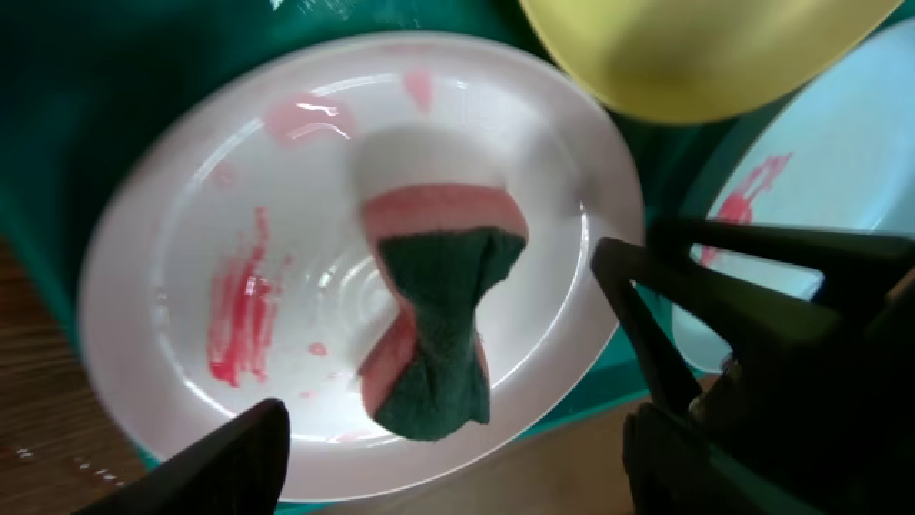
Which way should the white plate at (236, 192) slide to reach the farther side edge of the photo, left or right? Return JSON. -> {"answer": "right"}
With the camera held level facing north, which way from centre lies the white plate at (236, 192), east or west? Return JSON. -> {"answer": "west"}
